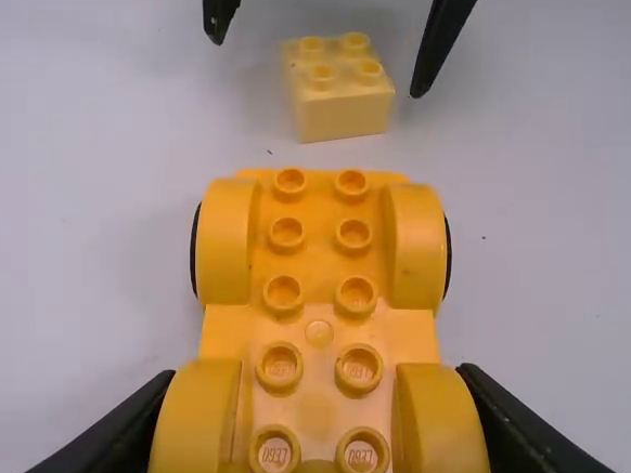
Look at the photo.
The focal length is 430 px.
Query: What is the depth value of pixel 16,451? Use millimetres.
Result: The camera is 93 mm from pixel 16,451.
Query: Which has the lower depth value, pixel 393,272 or pixel 89,281?
Result: The closer one is pixel 393,272.
Query: How much farther off is pixel 201,167 than pixel 619,423? Use millimetres.
Result: 37 mm farther.
Query: Okay, pixel 456,133 versus pixel 258,410: which one's closer to the camera?
Result: It's pixel 258,410.
Query: How far off is pixel 619,423 from pixel 16,451? Use millimetres.
Result: They're about 143 mm apart.
